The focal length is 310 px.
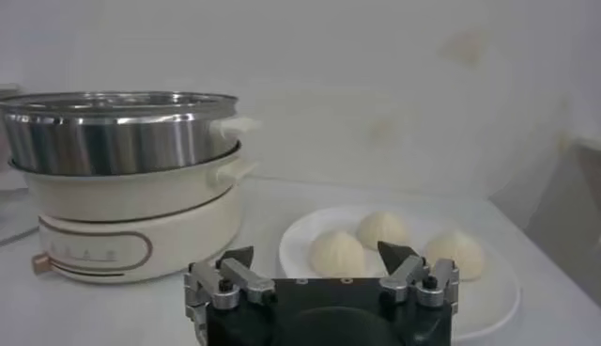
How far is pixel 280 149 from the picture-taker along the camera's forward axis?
0.776 m

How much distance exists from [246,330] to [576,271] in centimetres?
86.4

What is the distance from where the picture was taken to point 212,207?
0.429 m

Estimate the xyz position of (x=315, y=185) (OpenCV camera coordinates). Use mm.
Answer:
(30, 16, 753)

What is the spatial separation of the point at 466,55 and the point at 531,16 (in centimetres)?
12.8

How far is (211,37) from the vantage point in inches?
28.95

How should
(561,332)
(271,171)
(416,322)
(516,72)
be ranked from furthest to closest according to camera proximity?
1. (271,171)
2. (516,72)
3. (561,332)
4. (416,322)

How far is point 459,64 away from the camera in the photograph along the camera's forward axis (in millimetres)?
645

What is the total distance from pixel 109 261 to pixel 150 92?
0.354 m

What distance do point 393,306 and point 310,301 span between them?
39 millimetres

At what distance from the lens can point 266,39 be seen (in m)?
0.710

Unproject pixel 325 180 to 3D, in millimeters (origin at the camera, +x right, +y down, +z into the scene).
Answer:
(56, 5, 774)

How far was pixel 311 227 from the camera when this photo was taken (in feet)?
1.688

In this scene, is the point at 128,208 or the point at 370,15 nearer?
the point at 128,208

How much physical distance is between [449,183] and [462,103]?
0.599 feet

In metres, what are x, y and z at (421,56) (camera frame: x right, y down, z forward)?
(0.252, -0.259, 0.655)

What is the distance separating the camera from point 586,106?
625 mm

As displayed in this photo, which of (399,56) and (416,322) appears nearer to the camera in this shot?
(416,322)

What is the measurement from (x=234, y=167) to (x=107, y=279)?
0.690 feet

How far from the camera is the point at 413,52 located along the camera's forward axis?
2.149 ft

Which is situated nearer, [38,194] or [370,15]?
[38,194]

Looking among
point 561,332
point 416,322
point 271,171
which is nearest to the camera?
point 416,322

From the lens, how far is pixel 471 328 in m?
0.315
